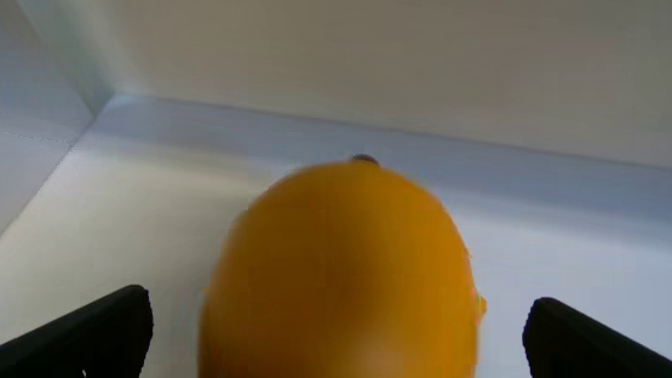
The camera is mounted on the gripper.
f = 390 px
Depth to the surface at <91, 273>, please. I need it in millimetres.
It's roughly 208 millimetres from the lens.
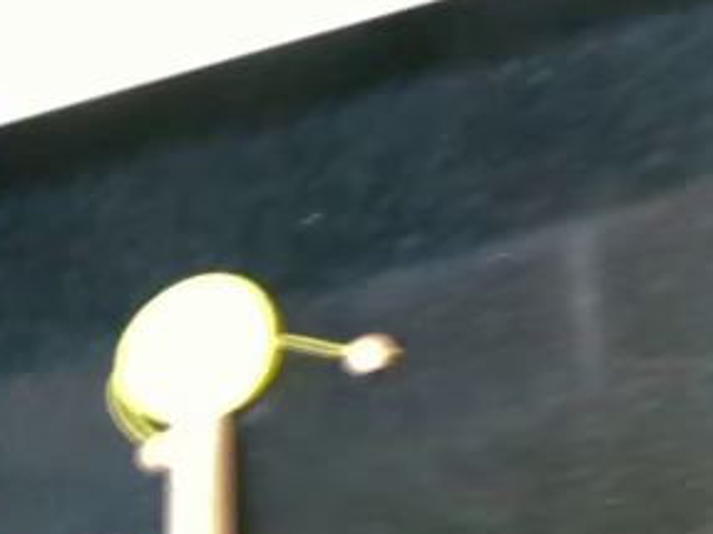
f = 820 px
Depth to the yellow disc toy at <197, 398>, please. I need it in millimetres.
It's roughly 279 millimetres from the lens.
